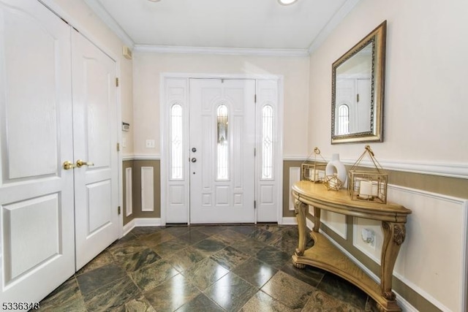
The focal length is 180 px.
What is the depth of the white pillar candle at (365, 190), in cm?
129.3
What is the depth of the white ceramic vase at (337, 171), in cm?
166.8
